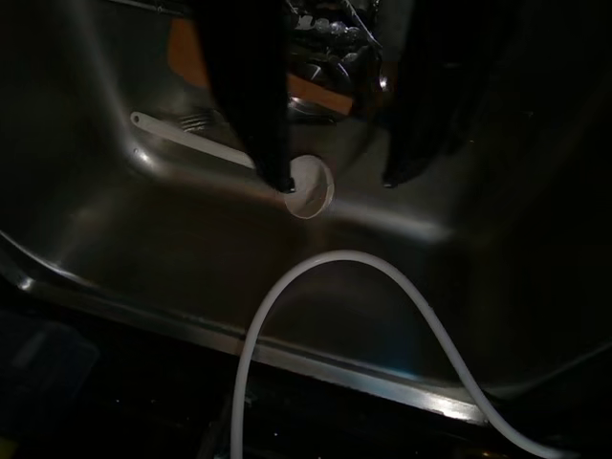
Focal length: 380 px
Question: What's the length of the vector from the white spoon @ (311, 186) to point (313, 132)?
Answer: 2.5 inches

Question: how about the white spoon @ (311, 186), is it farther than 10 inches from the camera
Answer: yep

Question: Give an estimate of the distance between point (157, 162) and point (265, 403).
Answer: 12.5 inches

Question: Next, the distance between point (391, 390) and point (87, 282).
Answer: 13.2 inches

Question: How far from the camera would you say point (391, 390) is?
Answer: 14.7 inches

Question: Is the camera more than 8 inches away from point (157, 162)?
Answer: yep

